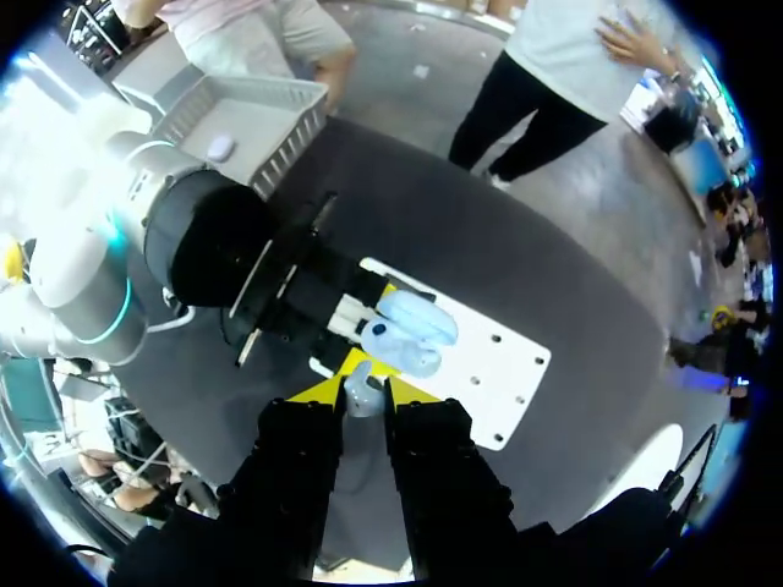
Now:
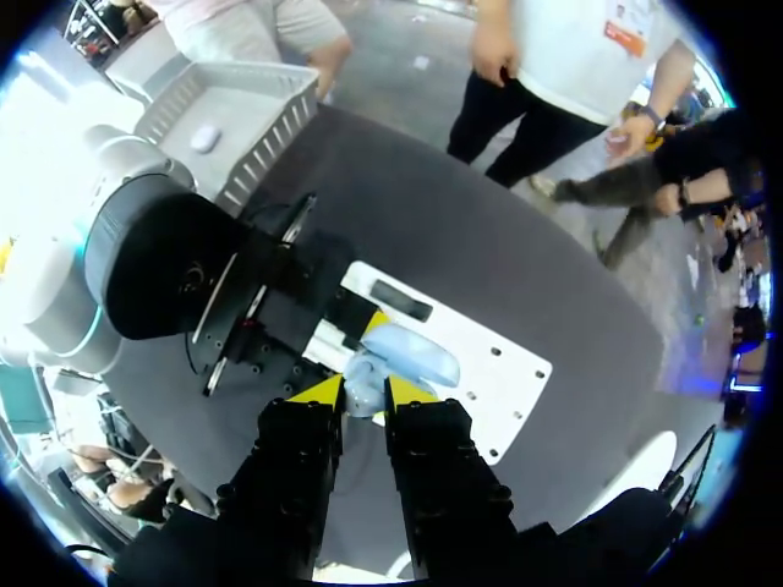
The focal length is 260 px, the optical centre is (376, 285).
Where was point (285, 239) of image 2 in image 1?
[313, 227]
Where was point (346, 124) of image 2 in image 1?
[354, 134]
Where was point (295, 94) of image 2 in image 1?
[307, 108]
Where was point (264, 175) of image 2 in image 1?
[279, 182]
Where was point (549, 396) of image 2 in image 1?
[550, 385]
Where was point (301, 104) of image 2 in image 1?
[312, 117]
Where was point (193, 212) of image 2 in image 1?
[242, 203]
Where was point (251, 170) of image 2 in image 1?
[268, 177]
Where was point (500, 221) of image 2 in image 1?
[497, 220]
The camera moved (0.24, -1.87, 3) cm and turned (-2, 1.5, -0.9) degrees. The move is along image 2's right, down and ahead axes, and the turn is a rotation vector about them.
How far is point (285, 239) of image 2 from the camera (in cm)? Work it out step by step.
Match in image 1: (313, 227)
Lens distortion: small
Without the rotation = (313, 227) rotated by (2, -1.5, 0.9) degrees = (306, 216)
Disparity in y = 216 - 239 = -23 px
Pixels from centre = 216 - 285 = -69 px
Depth = (focal length · move down - pixels from centre · move ahead) / disparity = (260 · (-1.87) - (-69) · 3) / (-23) = (-486.2 - (-207)) / (-23) = -279.2 / (-23) = 12.1 cm
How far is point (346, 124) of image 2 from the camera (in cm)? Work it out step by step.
Match in image 1: (354, 134)
Lens distortion: too large to triangulate
Estimated depth ≈ 31.2 cm
